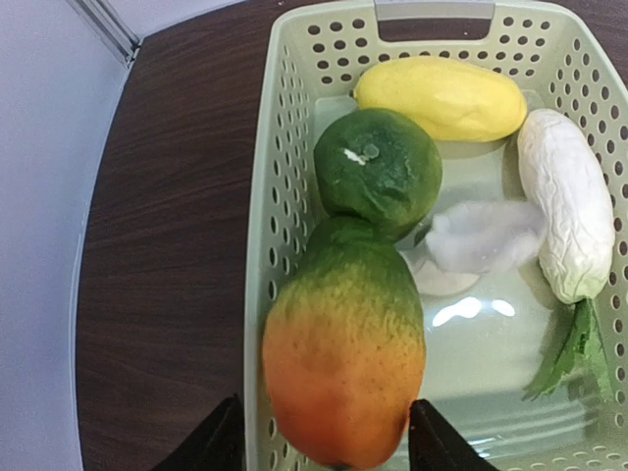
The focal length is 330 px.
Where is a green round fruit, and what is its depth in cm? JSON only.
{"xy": [378, 164], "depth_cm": 15.9}
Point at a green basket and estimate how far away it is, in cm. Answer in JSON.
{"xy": [485, 353], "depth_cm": 17.3}
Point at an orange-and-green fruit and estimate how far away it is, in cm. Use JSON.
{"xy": [343, 345], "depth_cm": 9.0}
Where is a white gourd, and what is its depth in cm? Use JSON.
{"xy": [559, 167], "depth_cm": 14.9}
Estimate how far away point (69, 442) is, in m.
0.205
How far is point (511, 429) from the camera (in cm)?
15.6
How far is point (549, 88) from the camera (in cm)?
19.5
